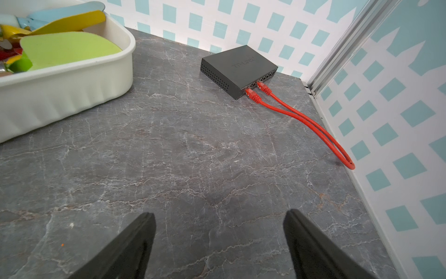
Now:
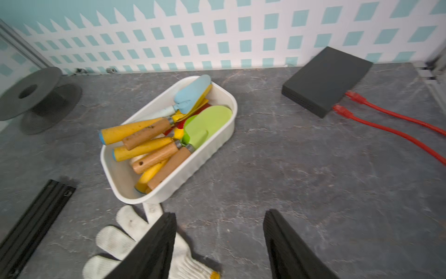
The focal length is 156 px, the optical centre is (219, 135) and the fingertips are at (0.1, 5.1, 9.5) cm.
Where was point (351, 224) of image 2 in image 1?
[252, 201]
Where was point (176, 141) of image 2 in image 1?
[2, 66]
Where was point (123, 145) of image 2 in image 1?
out of view
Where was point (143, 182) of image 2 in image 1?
out of view
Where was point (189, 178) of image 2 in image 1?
[16, 138]
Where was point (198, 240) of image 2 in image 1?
out of view
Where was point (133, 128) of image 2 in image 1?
out of view
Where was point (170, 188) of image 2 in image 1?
out of view
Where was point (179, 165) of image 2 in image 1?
out of view
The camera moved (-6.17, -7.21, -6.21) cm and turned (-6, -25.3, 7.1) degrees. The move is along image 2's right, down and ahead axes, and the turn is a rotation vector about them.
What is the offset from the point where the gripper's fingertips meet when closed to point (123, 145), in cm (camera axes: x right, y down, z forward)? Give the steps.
Match in image 1: out of view, so can't triangulate
Depth ~ 28.4 cm
Right of the camera = (x - centre x) * depth / focal length = (123 - 219) * 28.4 / 156 = -17.5 cm
Down from the camera = (y - centre y) * depth / focal length = (145 - 135) * 28.4 / 156 = 1.8 cm
From the fingertips = (right, down, depth) - fingertips = (-17.5, 1.8, 28.4) - (0.1, 5.1, 9.5) = (-17.6, -3.3, 18.9) cm
Would the fingertips close on that exact spot? no
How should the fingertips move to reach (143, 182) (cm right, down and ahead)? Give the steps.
Match in image 1: out of view, so can't triangulate
Depth ~ 27.6 cm
Right of the camera ~ -13.4 cm
Down from the camera ~ 7.8 cm
From the fingertips = (right, down, depth) - fingertips = (-13.4, 7.8, 27.6) - (0.1, 5.1, 9.5) = (-13.5, 2.7, 18.1) cm
Would the fingertips close on that exact spot? no
